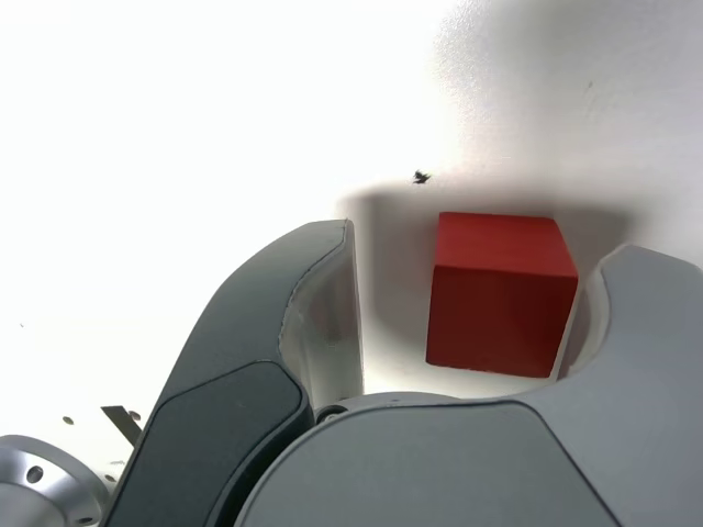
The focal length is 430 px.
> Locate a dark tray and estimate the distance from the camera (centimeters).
No dark tray in this image
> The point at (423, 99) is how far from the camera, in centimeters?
13.9 centimetres
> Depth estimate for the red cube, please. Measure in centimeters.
11.7 centimetres
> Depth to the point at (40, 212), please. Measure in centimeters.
20.5 centimetres
